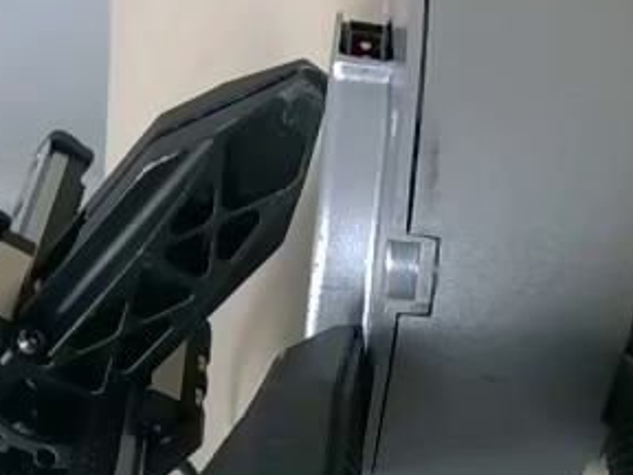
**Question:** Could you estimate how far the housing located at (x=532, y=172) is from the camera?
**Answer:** 8.2 cm

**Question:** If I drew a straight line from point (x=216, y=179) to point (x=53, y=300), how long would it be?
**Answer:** 3.8 cm

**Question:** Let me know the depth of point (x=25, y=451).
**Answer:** 16.5 cm

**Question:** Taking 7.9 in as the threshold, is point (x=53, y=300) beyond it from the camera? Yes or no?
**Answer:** no

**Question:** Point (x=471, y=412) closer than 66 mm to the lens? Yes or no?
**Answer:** no

